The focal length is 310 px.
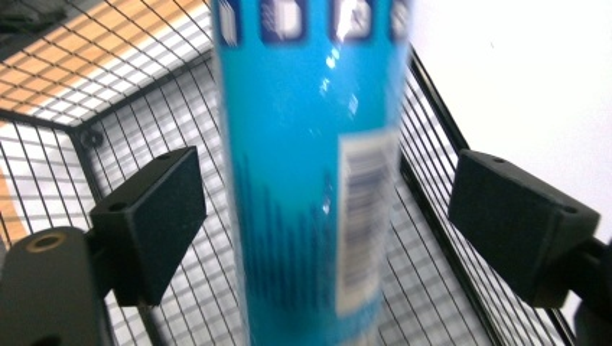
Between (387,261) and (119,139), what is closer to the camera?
(387,261)

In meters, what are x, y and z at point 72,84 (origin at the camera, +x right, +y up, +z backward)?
(-0.174, 0.066, -0.231)

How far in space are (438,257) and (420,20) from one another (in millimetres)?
157

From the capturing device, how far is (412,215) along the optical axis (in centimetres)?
20.3

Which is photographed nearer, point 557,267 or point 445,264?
point 557,267

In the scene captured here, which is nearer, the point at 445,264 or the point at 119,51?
the point at 445,264

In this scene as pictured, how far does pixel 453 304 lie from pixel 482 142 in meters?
0.106

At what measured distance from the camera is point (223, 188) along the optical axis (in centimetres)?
21.3

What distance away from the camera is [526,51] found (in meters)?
0.201

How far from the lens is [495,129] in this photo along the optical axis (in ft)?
0.658

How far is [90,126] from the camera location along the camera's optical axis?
229mm

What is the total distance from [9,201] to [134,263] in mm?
237

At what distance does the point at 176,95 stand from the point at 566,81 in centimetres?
25.9

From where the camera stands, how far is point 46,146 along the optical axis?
0.710 feet

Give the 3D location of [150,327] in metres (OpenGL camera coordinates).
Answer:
(-0.107, -0.106, -0.213)

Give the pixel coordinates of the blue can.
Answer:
(311, 179)

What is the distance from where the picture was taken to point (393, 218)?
204 mm

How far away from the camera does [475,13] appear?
20.6cm
